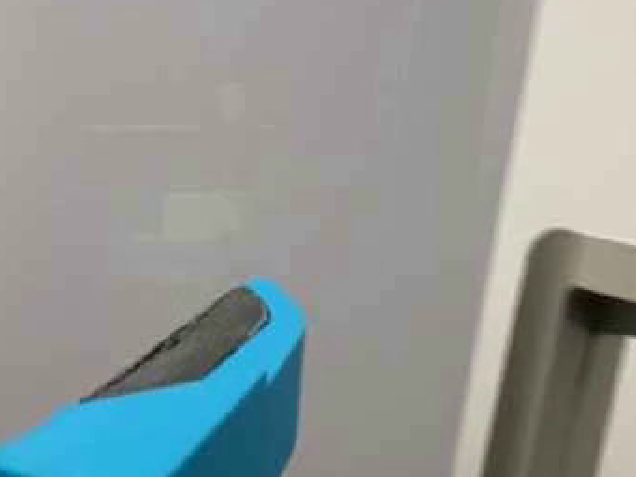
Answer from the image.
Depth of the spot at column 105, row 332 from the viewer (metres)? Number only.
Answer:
0.301
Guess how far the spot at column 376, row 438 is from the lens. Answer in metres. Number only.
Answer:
0.308
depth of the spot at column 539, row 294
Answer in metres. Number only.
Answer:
0.335
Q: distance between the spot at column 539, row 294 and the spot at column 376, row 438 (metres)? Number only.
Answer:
0.086
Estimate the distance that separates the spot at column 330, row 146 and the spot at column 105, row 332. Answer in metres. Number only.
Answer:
0.105
